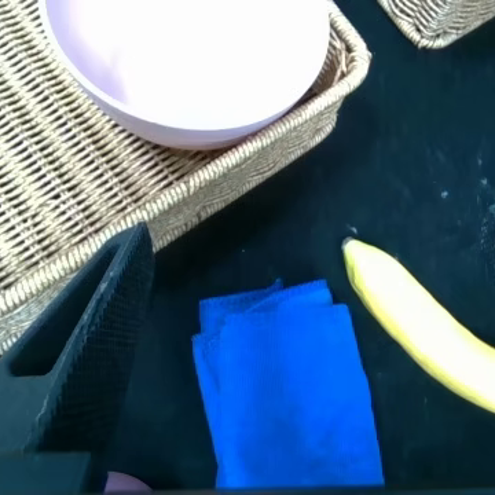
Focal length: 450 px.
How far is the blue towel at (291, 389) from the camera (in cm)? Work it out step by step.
Real span: about 9.1 cm
Opposite edges: (205, 404), (365, 377)
Apparent span = sqrt((365 - 205)^2 + (404 - 377)^2) = 162 px
Distance from the camera = focal length * real span / apparent span = 450 * 9.1 / 162 = 25.3 cm
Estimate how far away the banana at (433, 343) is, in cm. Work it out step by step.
Real span: about 3.5 cm
Opposite edges: (418, 363), (453, 319)
Apparent span = sqrt((453 - 418)^2 + (363 - 319)^2) = 56 px
Distance from the camera = focal length * real span / apparent span = 450 * 3.5 / 56 = 28.1 cm
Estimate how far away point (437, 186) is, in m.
0.323
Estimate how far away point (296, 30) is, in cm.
26.2
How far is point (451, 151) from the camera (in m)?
0.333
